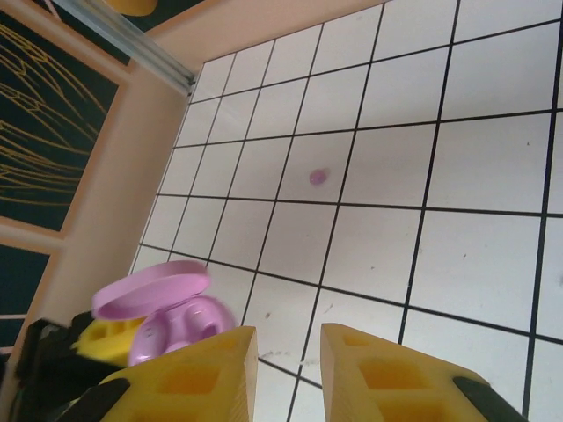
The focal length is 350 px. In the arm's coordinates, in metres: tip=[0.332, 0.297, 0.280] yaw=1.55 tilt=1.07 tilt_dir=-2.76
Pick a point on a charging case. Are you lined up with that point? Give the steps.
Charging case: at (161, 292)
Where the gripper would land if lowered straight down: (477, 373)
Offset right in the picture ~ -0.095 m
Offset up in the picture ~ 0.033 m
Picture right, in the arm's axes = (cos(yaw), sin(yaw)) = (cos(1.55), sin(1.55)) = (0.021, 1.000)
Picture up, in the arm's axes = (-sin(yaw), cos(yaw)) = (-1.000, 0.021)
Move = offset right * picture right + offset up * picture up = -0.095 * (0.021, 1.000) + 0.033 * (-1.000, 0.021) = (-0.035, -0.094) m
Goal = tip + move = (0.332, 0.297) + (-0.035, -0.094) = (0.297, 0.203) m
Distance to move = sqrt((-0.035)**2 + (-0.094)**2) = 0.100 m
Lined up (within 0.02 m)? 0.100 >= 0.02, so no
